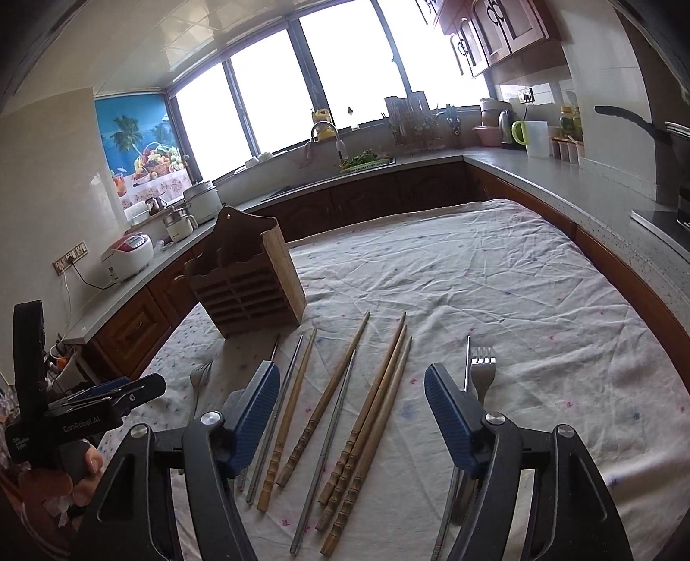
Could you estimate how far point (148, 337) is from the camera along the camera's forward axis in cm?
90.6

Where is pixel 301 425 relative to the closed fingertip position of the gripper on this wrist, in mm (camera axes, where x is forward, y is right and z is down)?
(101, -48, 87)

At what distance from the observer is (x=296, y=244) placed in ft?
2.192

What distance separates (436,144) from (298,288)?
1498 mm

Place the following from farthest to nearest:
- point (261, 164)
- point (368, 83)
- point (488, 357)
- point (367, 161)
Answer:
point (261, 164), point (368, 83), point (367, 161), point (488, 357)

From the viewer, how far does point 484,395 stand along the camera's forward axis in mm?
193

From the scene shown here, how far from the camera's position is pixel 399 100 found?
1289 mm

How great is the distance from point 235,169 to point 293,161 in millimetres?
666

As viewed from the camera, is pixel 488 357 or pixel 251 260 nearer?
pixel 488 357

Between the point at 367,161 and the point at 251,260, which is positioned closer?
the point at 251,260

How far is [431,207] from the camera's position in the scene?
127.4cm

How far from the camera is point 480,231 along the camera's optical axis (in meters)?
0.458

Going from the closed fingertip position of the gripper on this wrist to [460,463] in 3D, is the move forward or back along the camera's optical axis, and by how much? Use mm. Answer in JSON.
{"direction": "back", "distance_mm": 61}

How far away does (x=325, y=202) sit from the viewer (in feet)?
4.431

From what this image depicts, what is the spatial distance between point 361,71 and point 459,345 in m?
2.089

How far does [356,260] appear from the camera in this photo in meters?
0.491

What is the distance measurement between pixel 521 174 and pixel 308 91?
1770mm

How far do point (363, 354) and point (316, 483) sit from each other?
150mm

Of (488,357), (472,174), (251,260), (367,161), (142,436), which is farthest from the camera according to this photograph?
(367,161)

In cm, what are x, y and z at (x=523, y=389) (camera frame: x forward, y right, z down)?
(18.7, 15.1, 8.1)

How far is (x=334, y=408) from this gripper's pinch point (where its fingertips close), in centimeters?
13.3

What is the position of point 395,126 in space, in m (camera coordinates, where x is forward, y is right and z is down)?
(1.375, 0.272, -1.038)

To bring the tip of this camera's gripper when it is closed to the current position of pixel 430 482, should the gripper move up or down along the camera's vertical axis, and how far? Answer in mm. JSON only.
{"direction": "down", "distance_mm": 100}

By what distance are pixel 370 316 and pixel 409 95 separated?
5.335 ft

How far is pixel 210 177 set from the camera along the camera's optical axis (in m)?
2.081

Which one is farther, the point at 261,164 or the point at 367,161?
the point at 261,164

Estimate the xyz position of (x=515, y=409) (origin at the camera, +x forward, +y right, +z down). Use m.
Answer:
(0.176, 0.137, 0.094)
